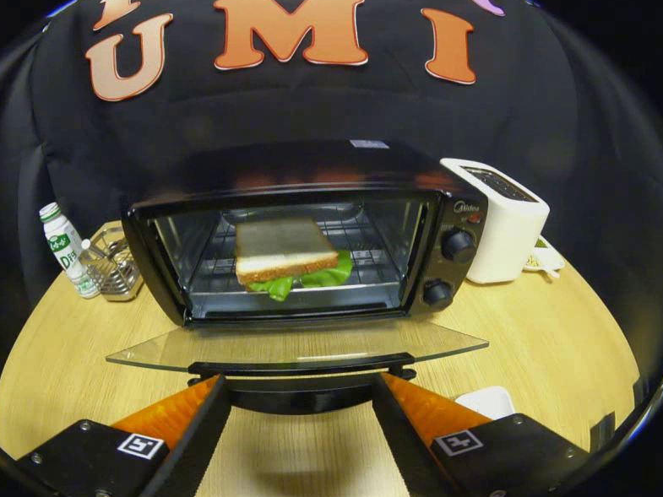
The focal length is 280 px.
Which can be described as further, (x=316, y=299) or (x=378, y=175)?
(x=316, y=299)

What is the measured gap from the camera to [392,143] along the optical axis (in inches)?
15.40

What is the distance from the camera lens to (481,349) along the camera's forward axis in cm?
29.1

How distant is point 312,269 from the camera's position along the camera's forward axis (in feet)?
0.853

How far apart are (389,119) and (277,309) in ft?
1.917

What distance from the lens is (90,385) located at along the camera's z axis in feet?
0.650

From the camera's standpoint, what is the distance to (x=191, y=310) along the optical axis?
0.914 feet

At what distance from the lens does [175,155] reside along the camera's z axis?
1.992ft

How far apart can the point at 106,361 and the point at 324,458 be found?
0.295 m

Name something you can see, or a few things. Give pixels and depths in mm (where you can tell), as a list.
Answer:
- white pop-up toaster (506, 219): 313 mm
- black toaster oven (307, 240): 290 mm
- small white bottle (67, 248): 273 mm
- wire basket (115, 267)
- white dish (489, 402): 191 mm
- wooden table (88, 359): 230 mm

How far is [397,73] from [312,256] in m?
0.598

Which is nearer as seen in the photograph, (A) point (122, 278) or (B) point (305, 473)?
(B) point (305, 473)

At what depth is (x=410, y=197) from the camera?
0.731 feet

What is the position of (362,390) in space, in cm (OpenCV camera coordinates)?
(1.9, 8.7, 13.2)

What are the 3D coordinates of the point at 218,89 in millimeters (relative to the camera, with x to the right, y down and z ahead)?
(-249, -442, 513)

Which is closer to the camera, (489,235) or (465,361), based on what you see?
(465,361)

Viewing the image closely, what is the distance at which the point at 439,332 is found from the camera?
319mm

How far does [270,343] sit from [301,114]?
0.570 m
